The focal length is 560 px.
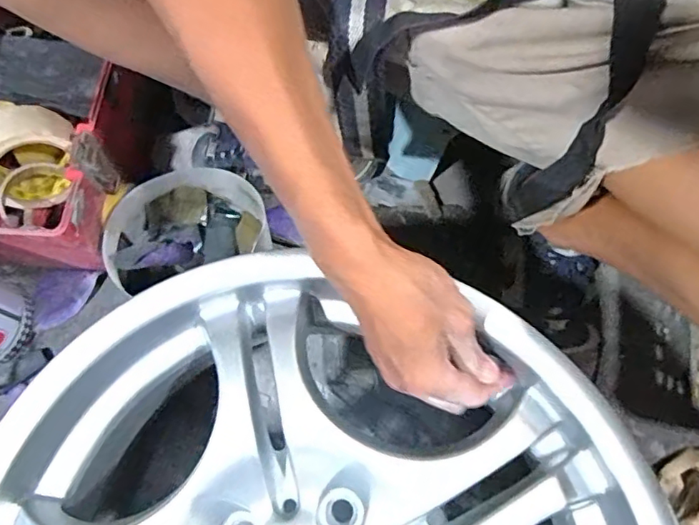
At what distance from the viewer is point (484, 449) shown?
0.37m

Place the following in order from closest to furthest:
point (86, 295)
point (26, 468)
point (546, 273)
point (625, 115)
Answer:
point (625, 115) < point (26, 468) < point (546, 273) < point (86, 295)

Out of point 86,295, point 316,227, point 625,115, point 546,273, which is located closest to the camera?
point 316,227

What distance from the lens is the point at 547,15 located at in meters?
0.32

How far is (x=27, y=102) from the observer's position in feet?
1.82

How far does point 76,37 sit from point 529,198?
369mm

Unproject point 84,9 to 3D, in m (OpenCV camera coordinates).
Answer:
(-0.191, -0.183, 0.395)

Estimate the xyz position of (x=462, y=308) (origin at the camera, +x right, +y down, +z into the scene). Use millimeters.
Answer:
(68, 28, 349)

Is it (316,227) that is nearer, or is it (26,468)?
(316,227)

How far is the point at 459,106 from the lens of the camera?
41.4 cm

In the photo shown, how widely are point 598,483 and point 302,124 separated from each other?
0.30 meters

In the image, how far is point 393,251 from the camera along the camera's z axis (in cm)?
33.0

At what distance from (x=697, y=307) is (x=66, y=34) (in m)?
0.49

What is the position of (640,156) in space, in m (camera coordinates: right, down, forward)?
(0.180, -0.067, 0.354)

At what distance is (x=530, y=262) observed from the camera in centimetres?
55.2

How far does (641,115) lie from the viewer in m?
0.34

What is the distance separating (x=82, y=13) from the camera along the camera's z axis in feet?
1.30

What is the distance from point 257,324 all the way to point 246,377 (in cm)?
5.8

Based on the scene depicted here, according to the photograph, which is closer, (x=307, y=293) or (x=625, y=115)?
(x=625, y=115)

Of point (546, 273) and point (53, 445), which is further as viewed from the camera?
point (546, 273)

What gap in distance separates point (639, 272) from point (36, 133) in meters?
0.55

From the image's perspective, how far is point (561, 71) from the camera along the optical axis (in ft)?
1.12

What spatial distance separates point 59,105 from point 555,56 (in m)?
0.49
